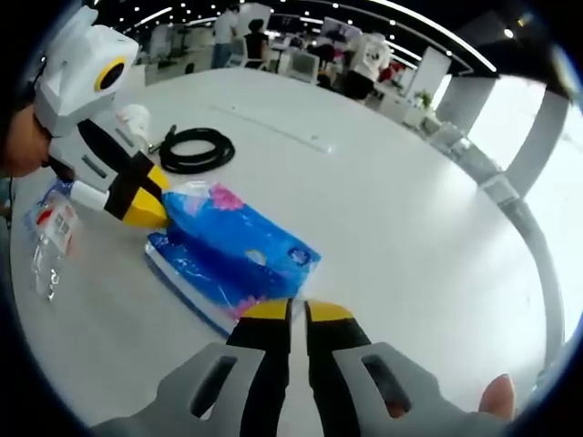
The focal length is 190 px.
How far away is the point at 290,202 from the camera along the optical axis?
0.221 metres

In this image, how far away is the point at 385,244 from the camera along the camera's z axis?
214mm

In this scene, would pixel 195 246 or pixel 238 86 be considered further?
pixel 238 86

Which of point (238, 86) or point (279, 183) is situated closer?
point (279, 183)

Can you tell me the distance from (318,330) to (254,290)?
0.270 ft

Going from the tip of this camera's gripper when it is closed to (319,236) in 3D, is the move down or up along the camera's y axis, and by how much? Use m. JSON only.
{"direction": "up", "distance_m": 0.033}

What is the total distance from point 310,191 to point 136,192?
0.193 m

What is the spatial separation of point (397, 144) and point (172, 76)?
502.2 cm

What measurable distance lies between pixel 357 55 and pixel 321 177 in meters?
2.425

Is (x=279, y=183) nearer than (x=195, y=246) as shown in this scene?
No

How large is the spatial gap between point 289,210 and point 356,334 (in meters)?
0.161

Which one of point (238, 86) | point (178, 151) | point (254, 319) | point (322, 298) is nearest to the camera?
point (254, 319)

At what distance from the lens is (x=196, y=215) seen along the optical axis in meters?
0.145

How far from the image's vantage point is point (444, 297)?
0.587 ft

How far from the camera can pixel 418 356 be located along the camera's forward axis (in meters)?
0.126

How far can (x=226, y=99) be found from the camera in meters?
0.408

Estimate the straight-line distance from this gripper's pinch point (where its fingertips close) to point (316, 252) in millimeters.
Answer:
58

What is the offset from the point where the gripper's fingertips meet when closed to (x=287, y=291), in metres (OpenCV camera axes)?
(-0.018, 0.003, 0.010)

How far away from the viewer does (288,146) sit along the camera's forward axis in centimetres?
30.5

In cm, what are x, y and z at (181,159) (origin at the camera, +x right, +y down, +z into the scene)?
(-14.8, -7.2, 21.2)

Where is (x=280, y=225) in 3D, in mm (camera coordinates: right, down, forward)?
(-16, 11, 196)

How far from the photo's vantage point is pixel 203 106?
36.0cm

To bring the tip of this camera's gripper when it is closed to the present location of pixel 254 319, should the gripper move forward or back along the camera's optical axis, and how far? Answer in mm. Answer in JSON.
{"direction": "back", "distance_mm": 49}

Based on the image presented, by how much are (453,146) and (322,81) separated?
1.822 meters

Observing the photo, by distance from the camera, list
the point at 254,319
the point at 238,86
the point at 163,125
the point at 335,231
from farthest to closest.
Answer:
the point at 238,86
the point at 163,125
the point at 335,231
the point at 254,319

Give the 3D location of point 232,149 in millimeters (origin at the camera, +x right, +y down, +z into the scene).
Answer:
(-89, -92, 252)

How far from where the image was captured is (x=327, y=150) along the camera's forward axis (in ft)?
1.076
